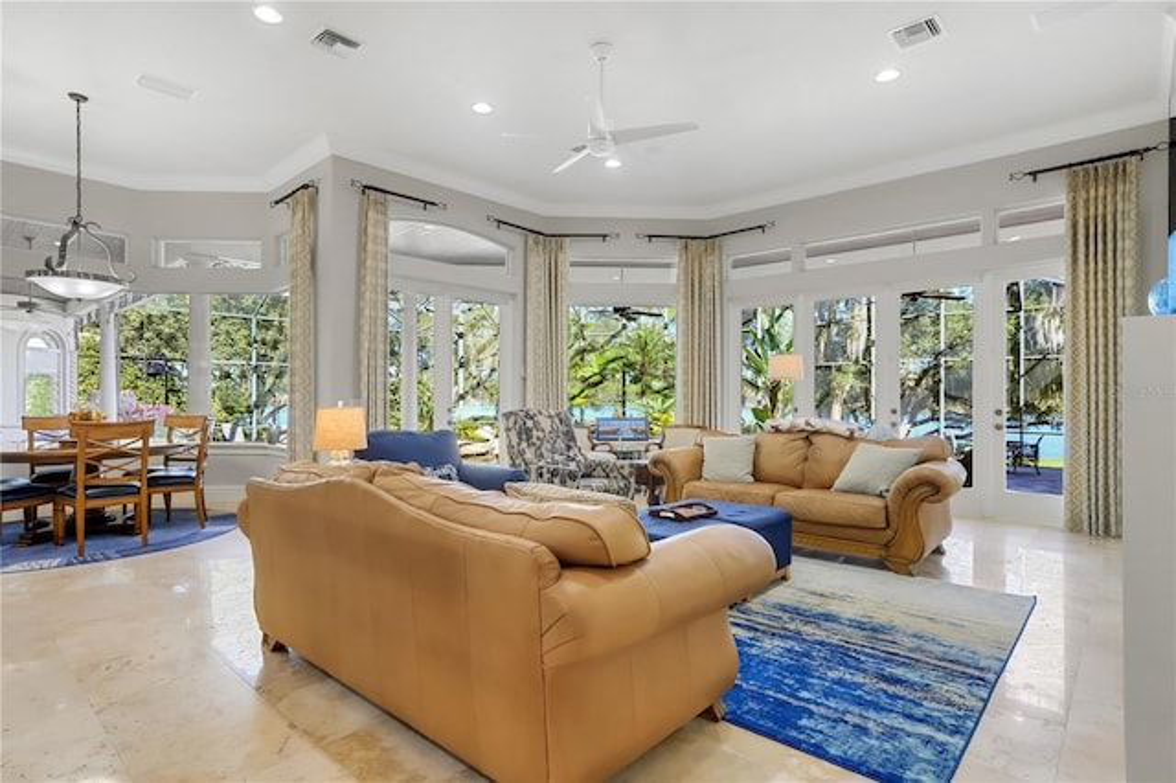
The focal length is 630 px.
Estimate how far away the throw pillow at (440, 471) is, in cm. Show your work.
Endpoints: (422, 468), (458, 473)
True size ≈ 25.5 cm
Size in the image = sqrt((458 - 422)^2 + (473 - 468)^2) = 36 px
Distance = focal length * true size / size in the image = 630 * 25.5 / 36 = 446.2 cm
